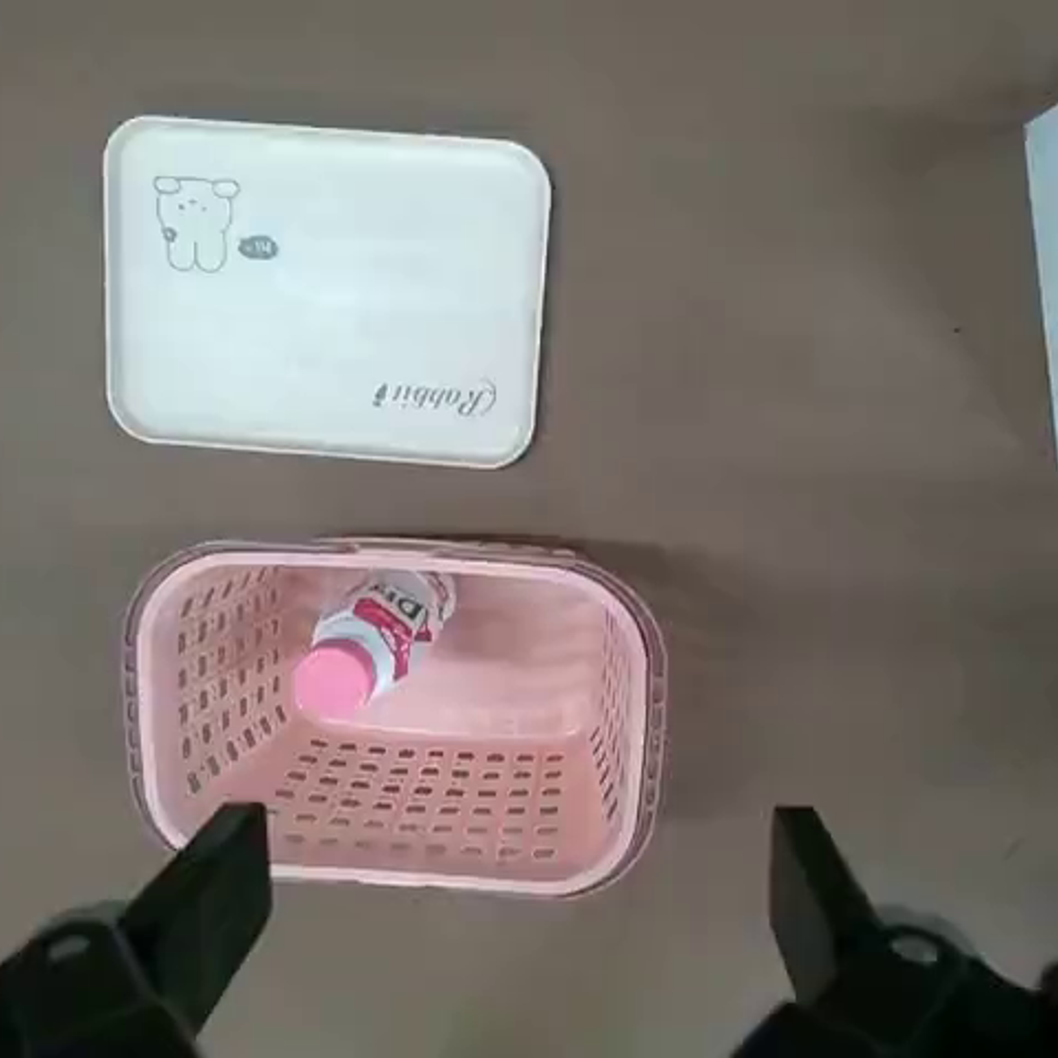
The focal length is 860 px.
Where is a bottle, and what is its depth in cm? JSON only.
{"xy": [369, 644], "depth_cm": 45.4}
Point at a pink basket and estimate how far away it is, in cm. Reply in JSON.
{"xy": [501, 772], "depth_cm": 62.0}
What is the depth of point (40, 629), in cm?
65.0
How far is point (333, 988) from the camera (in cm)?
69.6
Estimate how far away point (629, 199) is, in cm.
58.4
